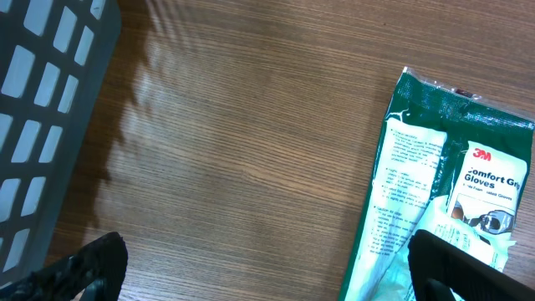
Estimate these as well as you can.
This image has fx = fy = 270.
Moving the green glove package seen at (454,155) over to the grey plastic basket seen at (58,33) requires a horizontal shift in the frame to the left.
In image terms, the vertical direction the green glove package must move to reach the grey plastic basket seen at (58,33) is up.
